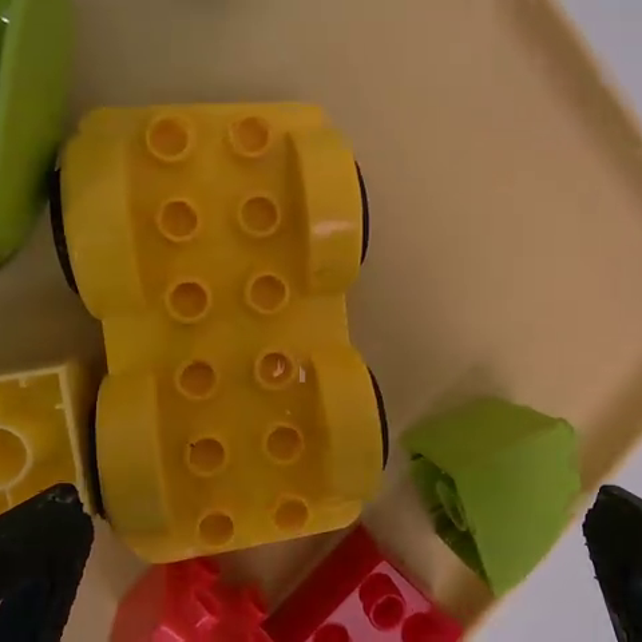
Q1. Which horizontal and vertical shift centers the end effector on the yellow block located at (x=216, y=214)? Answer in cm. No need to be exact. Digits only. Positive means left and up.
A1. (+2, +5)

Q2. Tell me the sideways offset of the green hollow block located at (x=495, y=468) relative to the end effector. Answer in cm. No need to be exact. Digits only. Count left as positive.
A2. -4

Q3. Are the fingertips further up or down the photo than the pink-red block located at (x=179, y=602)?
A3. Up.

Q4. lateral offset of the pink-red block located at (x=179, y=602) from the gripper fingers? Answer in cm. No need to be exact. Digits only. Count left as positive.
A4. +3

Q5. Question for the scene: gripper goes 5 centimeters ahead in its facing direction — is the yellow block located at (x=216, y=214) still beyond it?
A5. No.

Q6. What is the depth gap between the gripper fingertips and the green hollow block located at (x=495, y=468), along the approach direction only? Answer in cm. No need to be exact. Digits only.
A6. 2

